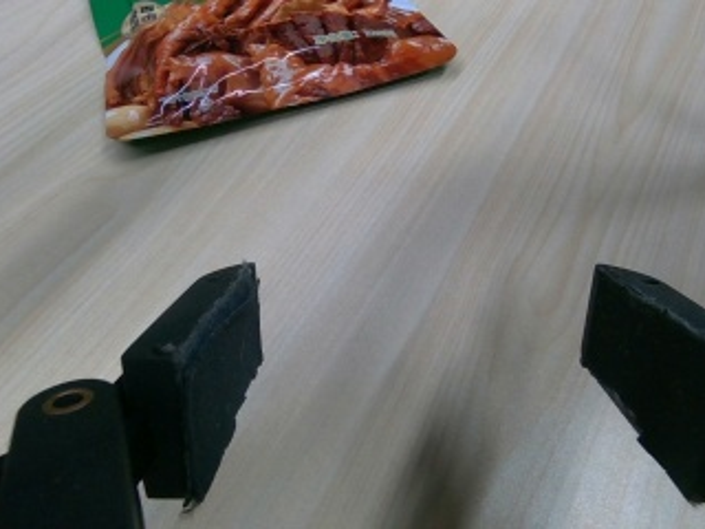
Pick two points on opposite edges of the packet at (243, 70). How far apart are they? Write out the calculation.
True size ≈ 15.2 cm
Opposite edges: (106, 70), (421, 70)
Size in pixels = 421 - 106 = 315 px
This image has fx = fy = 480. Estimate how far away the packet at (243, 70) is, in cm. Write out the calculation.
Distance from the camera = focal length · true size / size in pixels = 480 · 15.2 / 315 = 23.2 cm
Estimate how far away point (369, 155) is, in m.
0.20
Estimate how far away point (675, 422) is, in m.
0.07
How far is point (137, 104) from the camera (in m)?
0.21
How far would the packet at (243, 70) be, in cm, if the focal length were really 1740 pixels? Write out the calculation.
Distance from the camera = focal length · true size / size in pixels = 1740 · 15.2 / 315 = 84.0 cm
